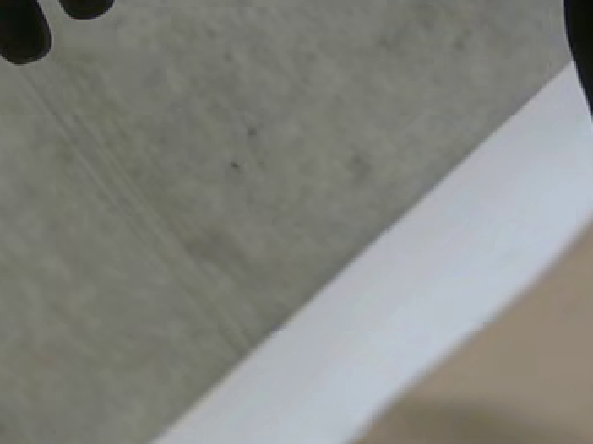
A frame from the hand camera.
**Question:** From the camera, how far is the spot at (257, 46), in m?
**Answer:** around 0.673 m

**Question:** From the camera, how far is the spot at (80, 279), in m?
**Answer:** around 0.590 m

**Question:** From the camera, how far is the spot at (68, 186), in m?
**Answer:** around 0.592 m

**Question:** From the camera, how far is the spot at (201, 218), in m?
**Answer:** around 0.637 m

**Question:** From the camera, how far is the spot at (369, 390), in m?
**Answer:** around 0.409 m

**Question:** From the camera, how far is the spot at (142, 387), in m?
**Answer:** around 0.604 m

